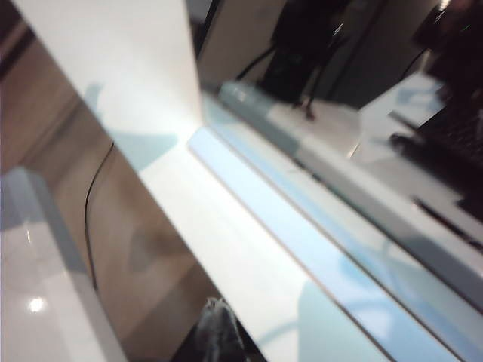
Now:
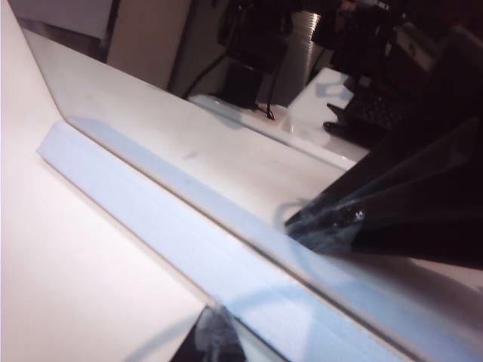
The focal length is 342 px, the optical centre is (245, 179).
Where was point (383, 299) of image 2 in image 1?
out of view
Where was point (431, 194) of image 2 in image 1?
out of view
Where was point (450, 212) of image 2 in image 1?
out of view
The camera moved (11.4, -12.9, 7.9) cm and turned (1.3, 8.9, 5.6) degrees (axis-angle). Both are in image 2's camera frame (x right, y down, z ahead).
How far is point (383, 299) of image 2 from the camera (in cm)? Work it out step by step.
In image 1: out of view, so can't triangulate
Depth by eye ≈ 9.5 cm
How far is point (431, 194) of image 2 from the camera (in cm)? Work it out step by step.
In image 1: out of view, so can't triangulate
Depth by eye ≈ 8.4 cm
